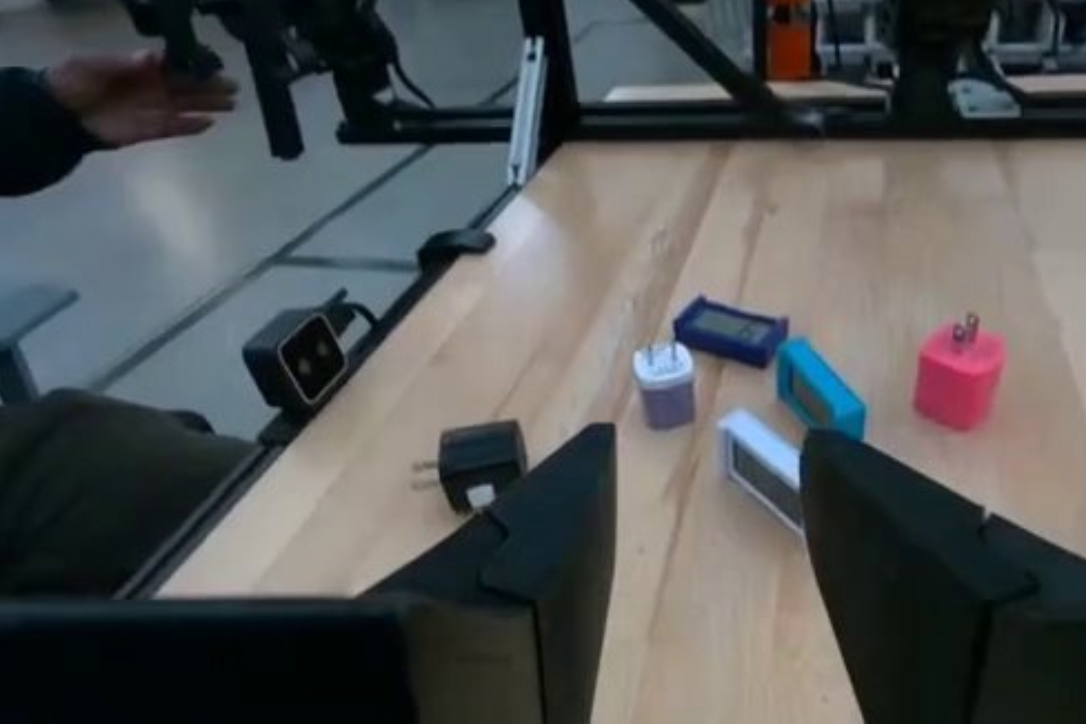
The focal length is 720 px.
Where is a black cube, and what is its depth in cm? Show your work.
Position in the image: (480, 460)
Endpoints: (437, 473), (525, 460)
Span in the image = √((525 - 437)² + (473 - 460)²) = 89 px
True span ≈ 4.1 cm
Depth = focal length · true span / span in the image = 720 · 4.1 / 89 = 33.2 cm
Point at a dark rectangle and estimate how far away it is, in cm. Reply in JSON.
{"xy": [731, 329], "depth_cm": 43.4}
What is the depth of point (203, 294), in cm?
244.3
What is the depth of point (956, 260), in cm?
49.2
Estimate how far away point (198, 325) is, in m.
2.29
